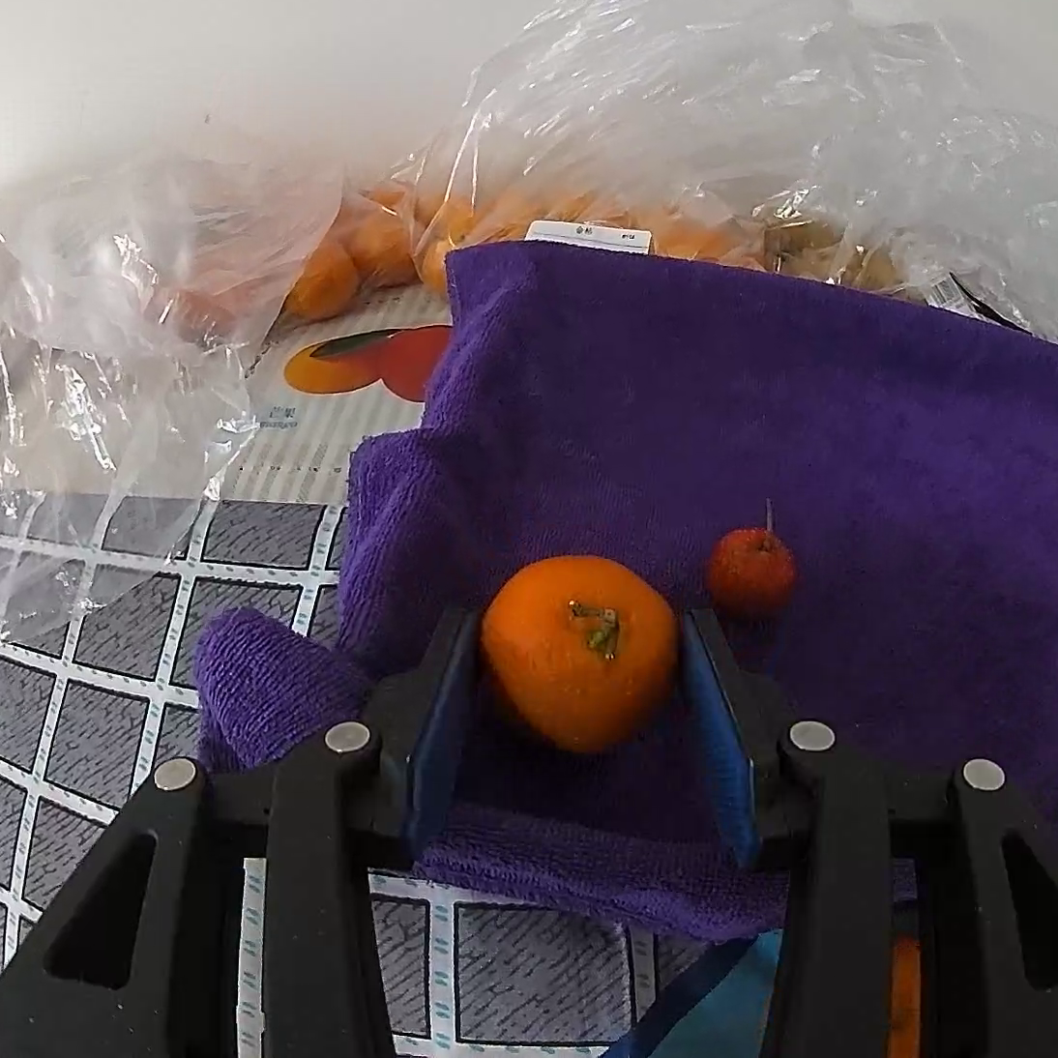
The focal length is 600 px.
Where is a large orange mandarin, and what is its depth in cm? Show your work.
Pixel: (579, 645)
Endpoints: (503, 586), (656, 709)
Span in pixels = √((656 - 503)² + (709 - 586)²) = 196 px
Real span ≈ 3.7 cm
Distance from the camera = focal length × real span / span in pixels = 600 × 3.7 / 196 = 11.3 cm
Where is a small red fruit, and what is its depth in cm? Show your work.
Pixel: (751, 571)
Endpoints: (707, 587), (789, 550)
Span in pixels = √((789 - 707)² + (587 - 550)²) = 90 px
Real span ≈ 2.3 cm
Distance from the camera = focal length × real span / span in pixels = 600 × 2.3 / 90 = 15.3 cm
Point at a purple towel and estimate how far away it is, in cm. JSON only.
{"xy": [972, 487], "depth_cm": 18.5}
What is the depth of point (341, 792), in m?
0.065
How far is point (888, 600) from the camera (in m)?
0.152
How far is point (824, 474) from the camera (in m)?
0.188
